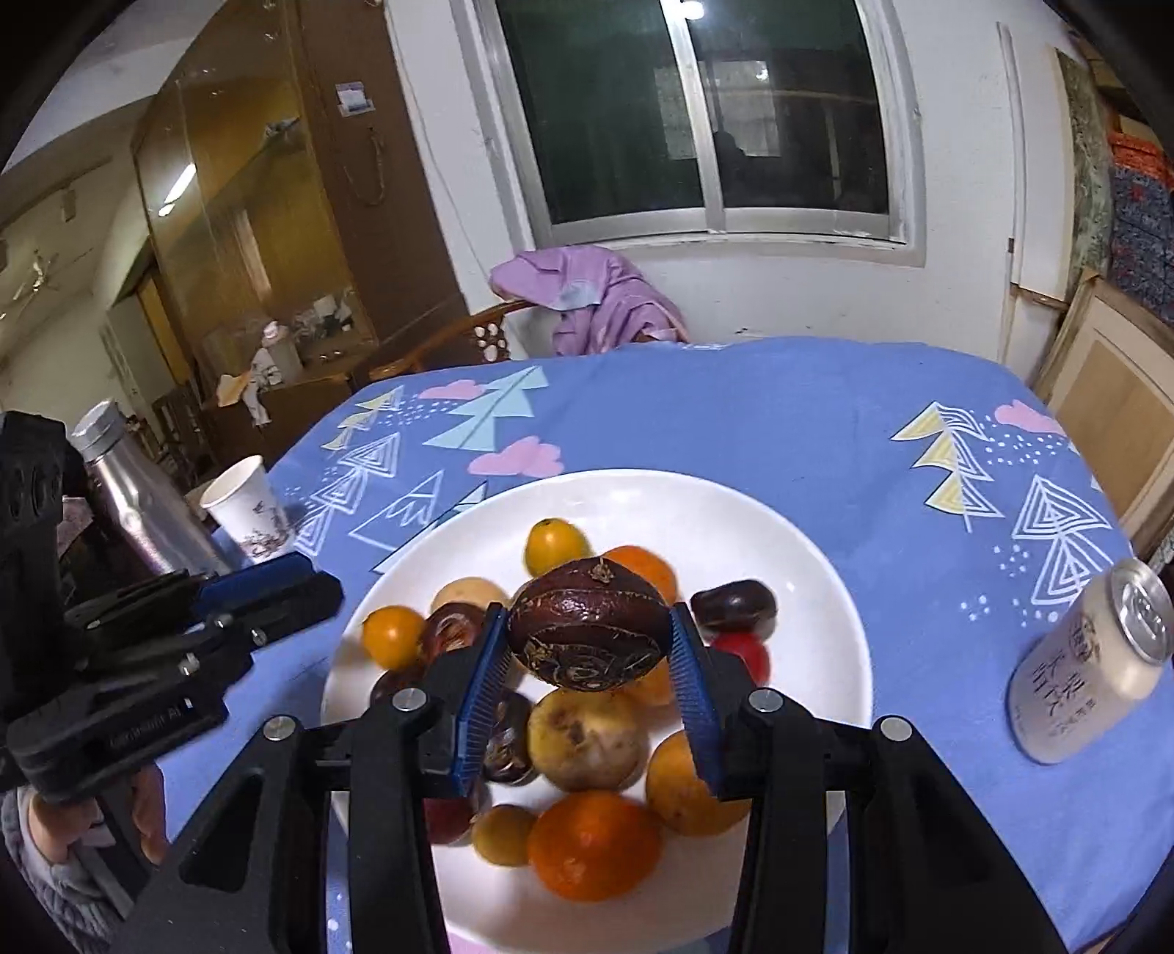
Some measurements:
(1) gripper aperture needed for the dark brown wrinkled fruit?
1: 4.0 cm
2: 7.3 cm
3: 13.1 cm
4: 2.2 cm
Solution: 1: 4.0 cm
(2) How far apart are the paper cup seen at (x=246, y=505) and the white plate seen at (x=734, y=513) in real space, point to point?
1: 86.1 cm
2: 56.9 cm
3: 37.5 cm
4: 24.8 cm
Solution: 3: 37.5 cm
